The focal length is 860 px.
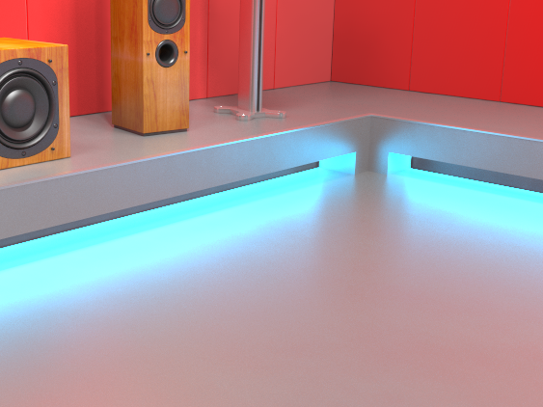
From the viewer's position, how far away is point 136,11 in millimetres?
3007

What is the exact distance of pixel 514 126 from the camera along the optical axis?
139 inches

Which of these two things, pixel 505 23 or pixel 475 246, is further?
pixel 505 23

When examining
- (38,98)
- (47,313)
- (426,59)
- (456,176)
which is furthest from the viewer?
(426,59)

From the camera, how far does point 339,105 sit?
395 cm

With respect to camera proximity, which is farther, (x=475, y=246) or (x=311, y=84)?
(x=311, y=84)

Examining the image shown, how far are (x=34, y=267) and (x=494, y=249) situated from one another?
4.70 feet

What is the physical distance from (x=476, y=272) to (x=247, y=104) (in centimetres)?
139

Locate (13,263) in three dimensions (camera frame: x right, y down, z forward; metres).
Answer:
(-0.75, 0.18, 2.47)

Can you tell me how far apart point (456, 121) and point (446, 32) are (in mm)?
851

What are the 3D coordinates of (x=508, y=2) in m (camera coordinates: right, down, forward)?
(1.11, -0.94, 4.07)

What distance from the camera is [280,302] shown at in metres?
2.27

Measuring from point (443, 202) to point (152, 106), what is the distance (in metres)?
1.16

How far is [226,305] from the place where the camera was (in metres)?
2.23

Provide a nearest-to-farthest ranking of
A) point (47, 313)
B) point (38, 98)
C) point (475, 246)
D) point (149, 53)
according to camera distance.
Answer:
point (47, 313)
point (38, 98)
point (475, 246)
point (149, 53)

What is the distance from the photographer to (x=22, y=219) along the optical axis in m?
2.41

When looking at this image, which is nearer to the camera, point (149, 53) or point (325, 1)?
point (149, 53)

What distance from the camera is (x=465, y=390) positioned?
6.02 feet

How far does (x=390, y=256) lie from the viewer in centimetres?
267

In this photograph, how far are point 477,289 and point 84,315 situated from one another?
3.55 feet

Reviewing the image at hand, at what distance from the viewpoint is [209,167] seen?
299 cm

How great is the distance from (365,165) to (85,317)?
1919 millimetres

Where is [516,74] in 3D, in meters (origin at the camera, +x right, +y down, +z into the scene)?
(1.16, -0.61, 4.12)
